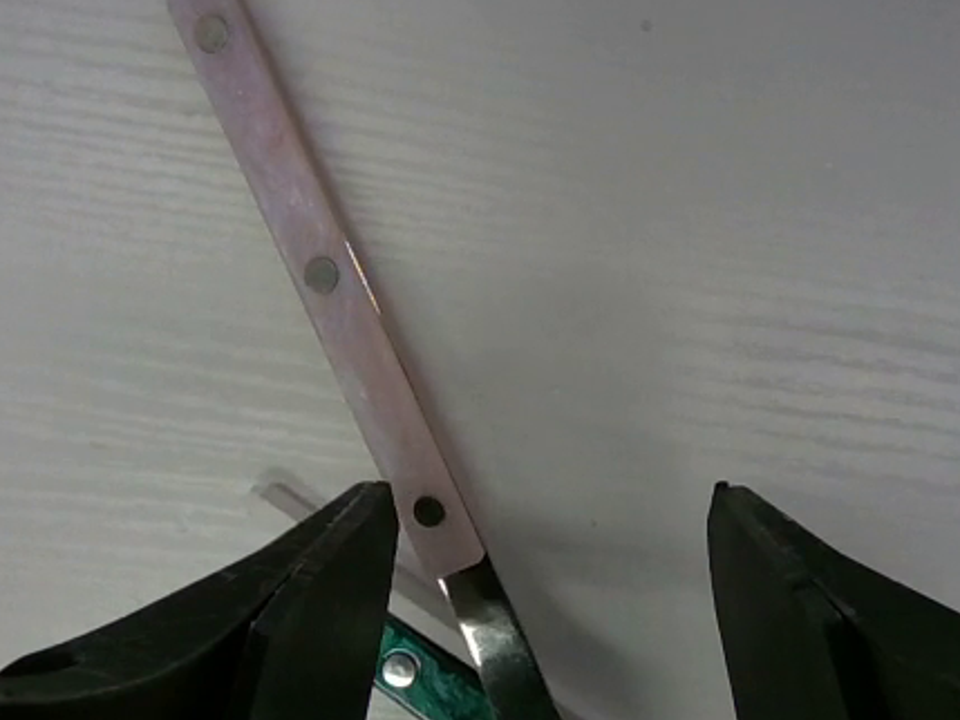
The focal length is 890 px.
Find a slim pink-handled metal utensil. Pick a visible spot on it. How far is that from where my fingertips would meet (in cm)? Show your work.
Where the fingertips would meet: at (547, 504), depth ≈ 14.9 cm
Slim pink-handled metal utensil: at (204, 3), depth ≈ 15.6 cm
Ahead = object depth - fingertip depth = 15.6 - 14.9 = 0.7 cm
Right of the fingertips ≈ -6.1 cm
Down from the fingertips ≈ -8.8 cm
Distance = √(ahead² + right² + down²) = √(0.7² + (-6.1)² + (-8.8)²) = 10.7 cm
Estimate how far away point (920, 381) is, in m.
0.17
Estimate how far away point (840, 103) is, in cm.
16.1
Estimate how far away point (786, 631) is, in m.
0.10
